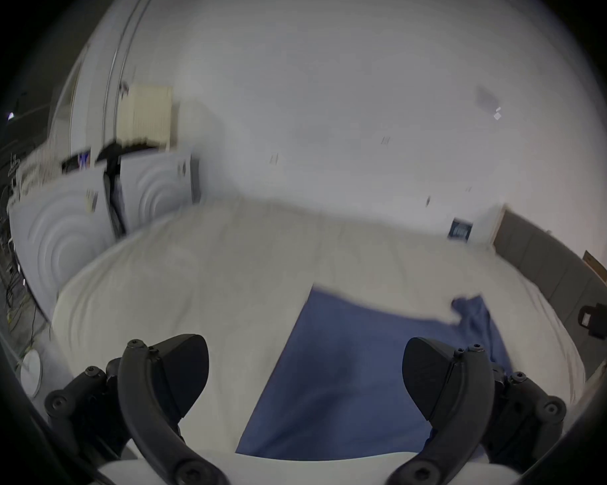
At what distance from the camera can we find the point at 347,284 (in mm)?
499

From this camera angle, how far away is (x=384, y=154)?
940mm

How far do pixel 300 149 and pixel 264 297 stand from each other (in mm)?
916

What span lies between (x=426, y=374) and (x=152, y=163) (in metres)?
1.263

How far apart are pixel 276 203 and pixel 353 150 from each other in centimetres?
55.0

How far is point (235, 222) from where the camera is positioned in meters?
0.795

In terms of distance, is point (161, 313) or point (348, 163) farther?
point (348, 163)

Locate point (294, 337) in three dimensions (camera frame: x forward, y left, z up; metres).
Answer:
(0.343, 0.019, -0.188)

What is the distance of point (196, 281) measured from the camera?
0.443 m

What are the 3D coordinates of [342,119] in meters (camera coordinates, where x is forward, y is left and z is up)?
(0.910, -0.216, 0.700)

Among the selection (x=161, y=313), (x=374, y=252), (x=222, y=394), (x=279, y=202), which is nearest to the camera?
(x=222, y=394)

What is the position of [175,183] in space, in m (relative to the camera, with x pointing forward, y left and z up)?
(1.008, 0.825, 0.385)

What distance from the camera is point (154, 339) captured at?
0.896 feet

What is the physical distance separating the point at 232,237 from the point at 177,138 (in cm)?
123.2

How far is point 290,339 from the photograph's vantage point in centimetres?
33.9

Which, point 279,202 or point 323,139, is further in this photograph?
point 279,202

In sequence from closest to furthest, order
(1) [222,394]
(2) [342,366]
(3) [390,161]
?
1. (1) [222,394]
2. (2) [342,366]
3. (3) [390,161]

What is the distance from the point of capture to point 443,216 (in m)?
0.986

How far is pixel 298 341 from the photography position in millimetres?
337

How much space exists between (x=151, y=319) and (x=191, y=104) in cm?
150.5

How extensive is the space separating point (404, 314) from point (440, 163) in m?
0.976

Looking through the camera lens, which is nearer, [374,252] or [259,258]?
[259,258]

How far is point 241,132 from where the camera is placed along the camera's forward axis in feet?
3.490
